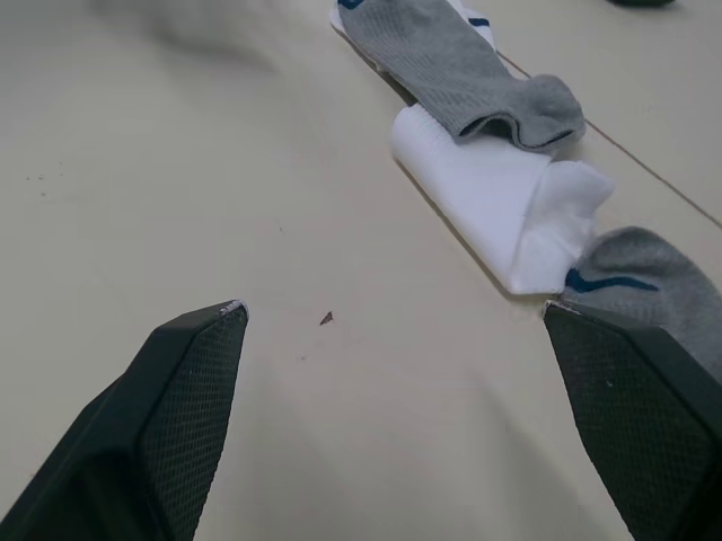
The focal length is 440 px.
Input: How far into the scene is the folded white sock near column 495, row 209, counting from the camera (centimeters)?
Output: 19.6
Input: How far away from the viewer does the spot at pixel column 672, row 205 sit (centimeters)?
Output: 23.9
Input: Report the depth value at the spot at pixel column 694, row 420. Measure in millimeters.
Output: 59
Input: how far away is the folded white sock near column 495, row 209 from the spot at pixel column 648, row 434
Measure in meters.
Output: 0.140
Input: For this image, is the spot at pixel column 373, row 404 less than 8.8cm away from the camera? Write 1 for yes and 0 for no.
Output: 0
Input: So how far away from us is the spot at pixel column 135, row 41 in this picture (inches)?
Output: 9.8
